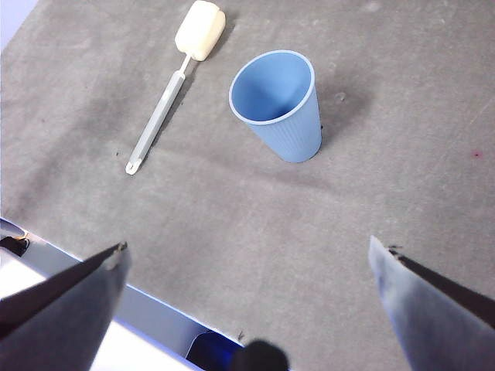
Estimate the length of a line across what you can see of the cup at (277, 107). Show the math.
True span ≈ 7.9 cm
Edge pixels: (234, 114), (318, 102)
Apparent span = √((318 − 234)² + (114 − 102)²) = 85 px
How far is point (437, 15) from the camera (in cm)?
41.4
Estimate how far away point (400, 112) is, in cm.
38.4
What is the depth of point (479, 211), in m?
0.319
